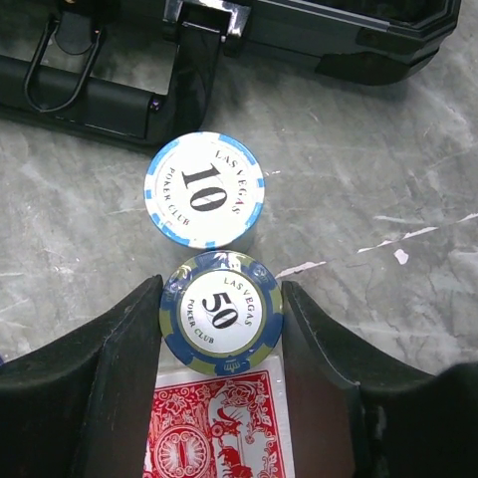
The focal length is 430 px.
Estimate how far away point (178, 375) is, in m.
0.179
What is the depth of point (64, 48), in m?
0.197
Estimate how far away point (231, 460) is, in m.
0.174
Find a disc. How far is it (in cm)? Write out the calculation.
Location: (220, 299)
Opposite edges: (221, 251), (221, 374)
Size in pixels = 374 - 251 = 123 px
Physical size ≈ 3.9 cm
Distance = focal length · physical size / size in pixels = 430 · 3.9 / 123 = 13.6 cm
